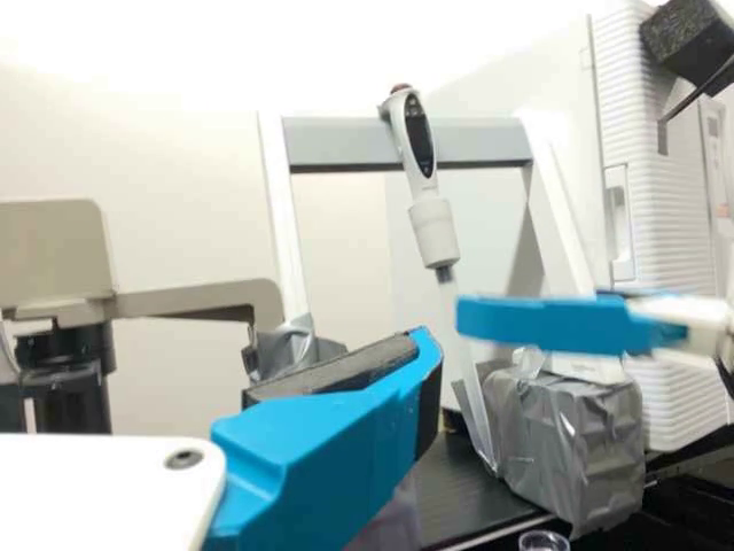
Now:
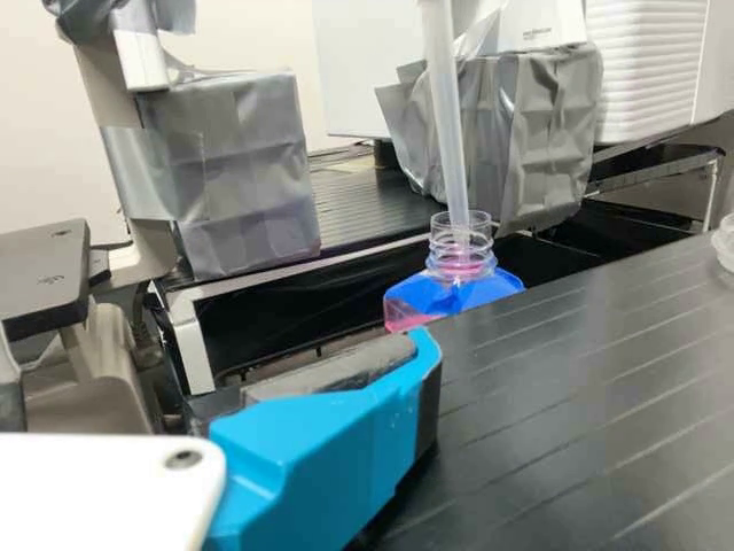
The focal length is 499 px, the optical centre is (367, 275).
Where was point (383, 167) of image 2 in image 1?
[453, 430]
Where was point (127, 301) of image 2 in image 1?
out of view
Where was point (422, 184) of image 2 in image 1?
[496, 469]
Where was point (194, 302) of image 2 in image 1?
out of view
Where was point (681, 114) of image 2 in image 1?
[717, 418]
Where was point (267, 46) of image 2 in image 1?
[345, 304]
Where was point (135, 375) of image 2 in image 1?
out of view
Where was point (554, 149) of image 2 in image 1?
[611, 460]
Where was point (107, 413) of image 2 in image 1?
out of view
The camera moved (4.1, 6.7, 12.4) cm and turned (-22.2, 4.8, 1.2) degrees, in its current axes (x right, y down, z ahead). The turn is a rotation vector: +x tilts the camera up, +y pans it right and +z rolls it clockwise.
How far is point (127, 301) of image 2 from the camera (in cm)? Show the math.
In image 1: out of view, so can't triangulate
Depth by eye ≈ 39.0 cm
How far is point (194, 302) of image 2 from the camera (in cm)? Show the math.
In image 1: out of view, so can't triangulate
Depth by eye ≈ 32.4 cm
